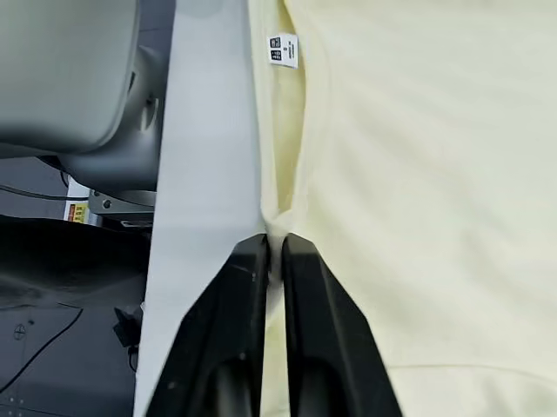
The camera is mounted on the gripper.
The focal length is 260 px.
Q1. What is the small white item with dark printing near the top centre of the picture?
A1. A fabric label

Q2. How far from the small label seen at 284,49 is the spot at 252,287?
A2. About 144 millimetres.

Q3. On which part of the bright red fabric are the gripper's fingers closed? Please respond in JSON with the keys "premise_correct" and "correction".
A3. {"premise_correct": false, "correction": "The fabric is not bright red; it is pale yellow or cream, and the fingers are closed on its edge."}

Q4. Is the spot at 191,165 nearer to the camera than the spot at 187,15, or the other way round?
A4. The spot at 191,165.

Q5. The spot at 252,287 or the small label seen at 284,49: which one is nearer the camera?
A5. The spot at 252,287.

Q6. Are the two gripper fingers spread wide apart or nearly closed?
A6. Nearly closed

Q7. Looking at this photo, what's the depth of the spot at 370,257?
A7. About 132 millimetres.

